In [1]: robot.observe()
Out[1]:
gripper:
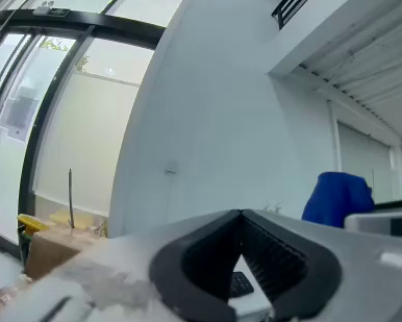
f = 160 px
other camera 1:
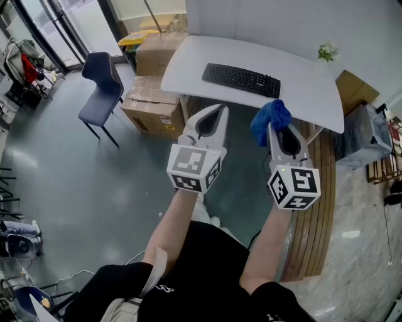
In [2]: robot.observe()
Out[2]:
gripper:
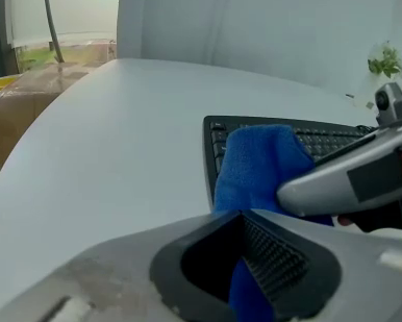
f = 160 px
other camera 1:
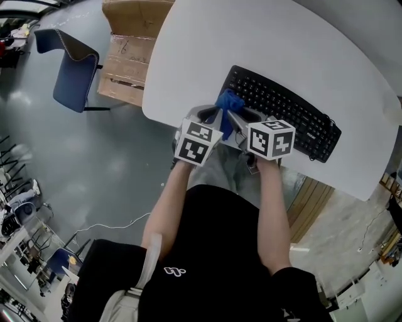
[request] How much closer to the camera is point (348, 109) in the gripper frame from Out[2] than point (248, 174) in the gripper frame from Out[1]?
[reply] 0.89 m.
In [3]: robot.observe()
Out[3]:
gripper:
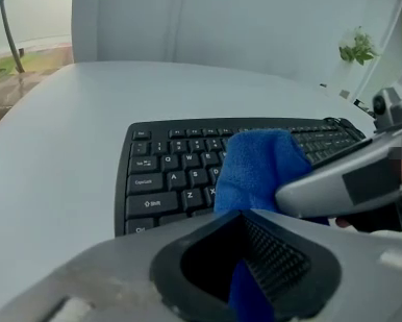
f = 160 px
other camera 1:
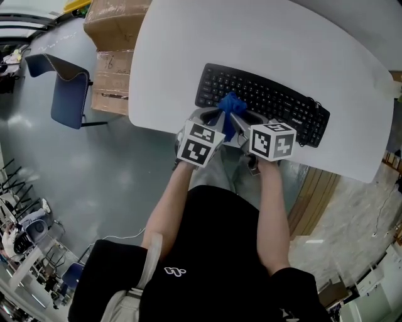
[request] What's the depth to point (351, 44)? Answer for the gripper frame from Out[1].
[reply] 0.83 m.
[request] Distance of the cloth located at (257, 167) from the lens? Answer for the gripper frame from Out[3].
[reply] 0.12 m.
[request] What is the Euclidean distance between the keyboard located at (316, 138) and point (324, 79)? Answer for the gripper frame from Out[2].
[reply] 0.87 m.
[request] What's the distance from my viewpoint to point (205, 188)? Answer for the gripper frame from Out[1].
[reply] 1.20 m.
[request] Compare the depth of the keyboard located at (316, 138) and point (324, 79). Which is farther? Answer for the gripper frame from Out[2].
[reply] Point (324, 79).
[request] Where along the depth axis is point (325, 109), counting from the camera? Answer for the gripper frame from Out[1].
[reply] 1.62 m.
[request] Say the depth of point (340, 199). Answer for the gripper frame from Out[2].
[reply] 0.07 m.
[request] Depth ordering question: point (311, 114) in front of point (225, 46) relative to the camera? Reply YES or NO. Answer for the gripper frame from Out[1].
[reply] NO.
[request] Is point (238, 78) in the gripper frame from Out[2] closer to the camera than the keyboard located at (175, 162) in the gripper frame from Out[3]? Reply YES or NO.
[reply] NO.
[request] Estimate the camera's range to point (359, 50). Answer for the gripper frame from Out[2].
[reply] 0.51 m.
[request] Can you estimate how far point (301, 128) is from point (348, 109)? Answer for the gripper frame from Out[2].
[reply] 0.44 m.
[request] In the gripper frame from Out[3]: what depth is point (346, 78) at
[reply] 0.40 m.
